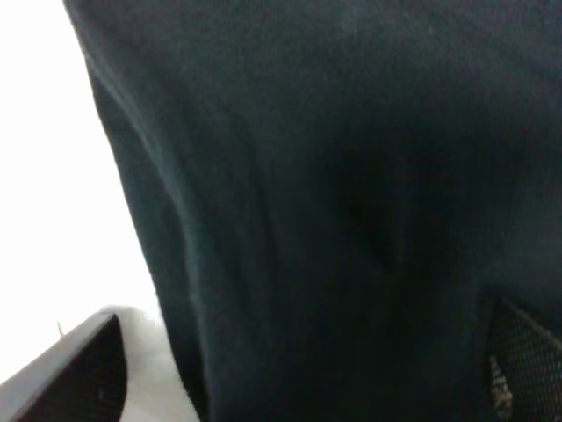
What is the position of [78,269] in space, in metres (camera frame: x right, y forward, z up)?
(-0.045, 0.121, -0.014)

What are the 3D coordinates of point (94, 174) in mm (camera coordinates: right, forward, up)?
(-41, 119, 7)

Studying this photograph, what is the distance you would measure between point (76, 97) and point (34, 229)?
3.0 centimetres

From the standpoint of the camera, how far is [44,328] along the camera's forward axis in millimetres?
120

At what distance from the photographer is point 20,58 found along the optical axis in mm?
111

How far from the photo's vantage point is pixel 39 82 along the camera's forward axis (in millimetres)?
113

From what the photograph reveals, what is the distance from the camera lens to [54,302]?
0.120 m

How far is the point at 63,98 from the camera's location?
115 millimetres

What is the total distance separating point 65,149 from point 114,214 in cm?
1.7

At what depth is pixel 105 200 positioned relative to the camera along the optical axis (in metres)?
0.120

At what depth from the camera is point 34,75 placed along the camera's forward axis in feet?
0.370

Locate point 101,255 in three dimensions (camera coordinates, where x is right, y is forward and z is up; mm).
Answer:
(-40, 122, -11)

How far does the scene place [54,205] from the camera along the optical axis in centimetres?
11.7

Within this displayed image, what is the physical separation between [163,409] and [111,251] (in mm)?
42

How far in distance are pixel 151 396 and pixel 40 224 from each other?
1.92 inches

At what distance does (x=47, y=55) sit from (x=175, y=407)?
8.6 centimetres

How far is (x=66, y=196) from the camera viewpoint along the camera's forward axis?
118mm

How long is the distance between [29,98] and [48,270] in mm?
37
